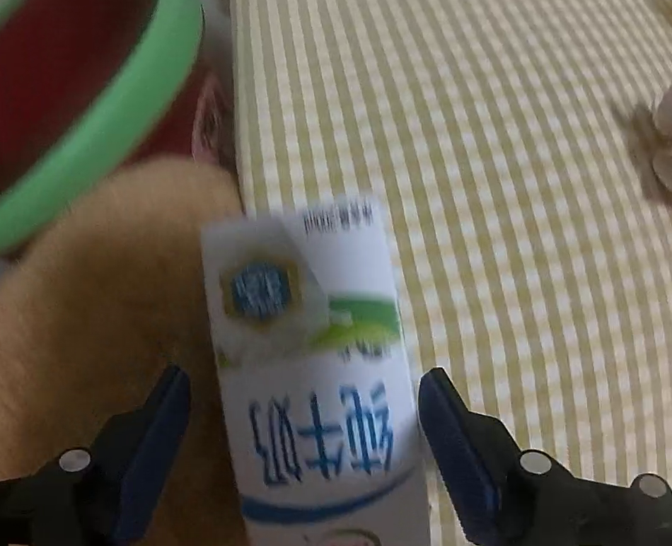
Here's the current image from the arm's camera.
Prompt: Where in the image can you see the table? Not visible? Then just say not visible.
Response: (501, 89)

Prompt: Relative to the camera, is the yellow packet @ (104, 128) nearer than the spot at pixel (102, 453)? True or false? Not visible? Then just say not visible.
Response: not visible

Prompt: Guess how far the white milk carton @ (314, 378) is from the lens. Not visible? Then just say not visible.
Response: about 9.9 cm

